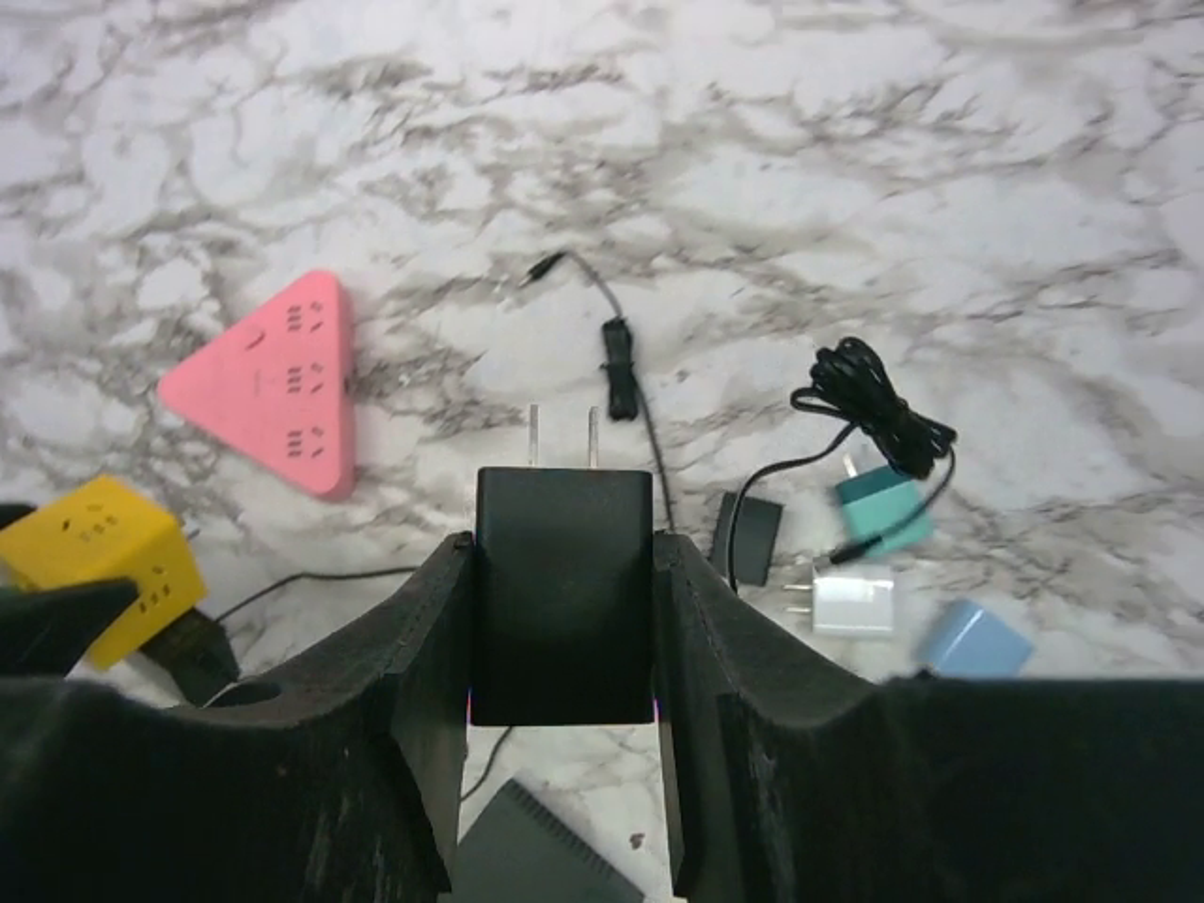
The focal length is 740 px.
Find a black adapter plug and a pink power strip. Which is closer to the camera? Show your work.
Black adapter plug: pixel (561, 616), depth ≈ 13.8 cm
Pink power strip: pixel (266, 386), depth ≈ 46.7 cm
Compare the depths: 13.8 < 46.7
Answer: black adapter plug
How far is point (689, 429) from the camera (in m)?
0.459
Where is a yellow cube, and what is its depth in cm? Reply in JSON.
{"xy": [102, 531], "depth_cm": 33.7}
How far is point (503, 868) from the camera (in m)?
0.407
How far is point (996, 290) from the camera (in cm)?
44.7
